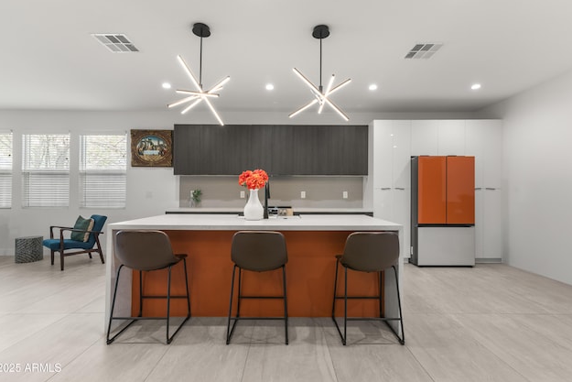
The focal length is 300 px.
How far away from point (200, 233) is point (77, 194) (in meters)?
4.56

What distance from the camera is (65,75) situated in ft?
13.8

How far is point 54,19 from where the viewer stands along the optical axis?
112 inches

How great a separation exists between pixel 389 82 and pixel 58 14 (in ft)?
13.0

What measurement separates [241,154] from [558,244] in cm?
510

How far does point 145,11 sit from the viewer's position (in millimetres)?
2704

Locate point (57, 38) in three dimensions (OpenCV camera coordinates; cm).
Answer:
(-243, -163, 319)

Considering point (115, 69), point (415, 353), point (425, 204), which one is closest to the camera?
point (415, 353)

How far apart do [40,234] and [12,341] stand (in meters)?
4.39

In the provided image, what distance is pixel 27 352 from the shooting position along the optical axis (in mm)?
2268

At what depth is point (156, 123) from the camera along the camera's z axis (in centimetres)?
593

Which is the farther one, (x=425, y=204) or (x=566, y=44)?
(x=425, y=204)

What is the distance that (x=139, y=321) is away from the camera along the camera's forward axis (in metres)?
2.82

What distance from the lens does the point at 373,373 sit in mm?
2007

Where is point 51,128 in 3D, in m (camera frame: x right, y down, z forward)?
(-4.64, -1.23, 5.94)

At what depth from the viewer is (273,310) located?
2.85 m

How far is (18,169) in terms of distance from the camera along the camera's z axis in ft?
19.5

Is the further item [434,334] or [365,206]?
[365,206]

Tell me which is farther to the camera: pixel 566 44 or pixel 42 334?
pixel 566 44

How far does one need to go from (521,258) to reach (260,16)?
5.32 m

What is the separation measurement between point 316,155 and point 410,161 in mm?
1682

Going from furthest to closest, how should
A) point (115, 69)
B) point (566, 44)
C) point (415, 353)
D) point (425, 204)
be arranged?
point (425, 204) > point (115, 69) > point (566, 44) > point (415, 353)

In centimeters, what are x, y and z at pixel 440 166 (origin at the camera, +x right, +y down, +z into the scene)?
(259, -41, 497)
